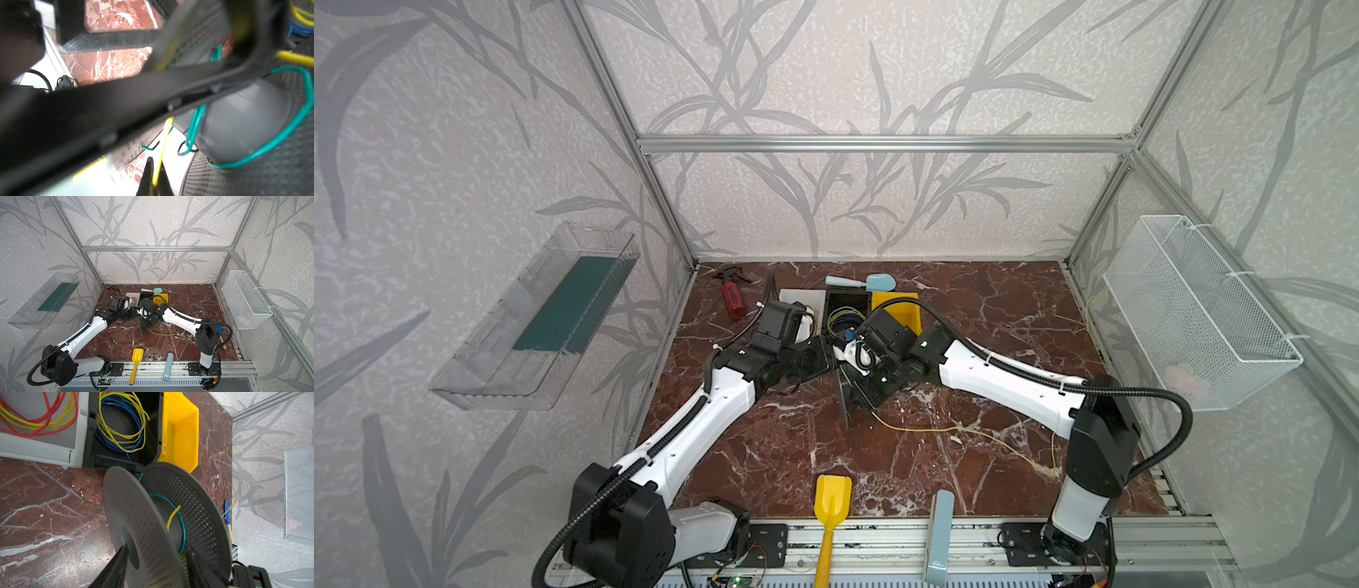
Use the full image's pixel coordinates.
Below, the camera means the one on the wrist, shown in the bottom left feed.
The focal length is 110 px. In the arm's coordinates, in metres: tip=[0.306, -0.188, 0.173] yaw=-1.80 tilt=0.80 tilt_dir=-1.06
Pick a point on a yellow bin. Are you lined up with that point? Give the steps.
Yellow bin: at (180, 434)
Spot straight below the gripper: (155, 553)
Offset right in the image: about 0.193 m
Offset up in the image: about 0.211 m
Image right, in the arm's axes = (cos(yaw), sin(yaw)) = (cos(-1.80), sin(-1.80)) = (-0.227, -0.974)
Image up, in the arm's axes = (-sin(yaw), cos(yaw)) = (0.974, -0.227)
Move = offset right * image right + offset up * image up = 0.193 * (-0.227, -0.974) + 0.211 * (0.974, -0.227) = (0.162, -0.236) m
New position = tip + move = (0.306, -0.188) + (0.162, -0.236) = (0.468, -0.424) m
Distance to move = sqrt(0.162^2 + (-0.236)^2) = 0.286 m
Lined up (within 0.02 m)? 0.286 >= 0.02, so no
